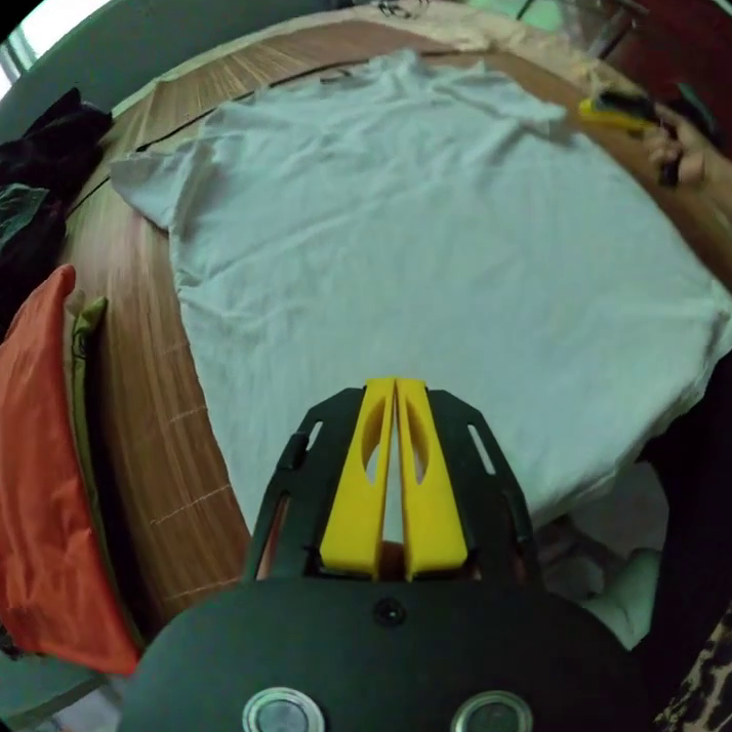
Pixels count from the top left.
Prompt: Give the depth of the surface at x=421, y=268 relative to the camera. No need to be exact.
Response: 28 cm.

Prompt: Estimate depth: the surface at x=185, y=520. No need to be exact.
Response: 22 cm.

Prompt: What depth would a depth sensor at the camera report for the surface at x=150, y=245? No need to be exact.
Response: 34 cm.

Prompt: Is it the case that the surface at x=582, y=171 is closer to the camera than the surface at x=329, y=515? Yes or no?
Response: No.

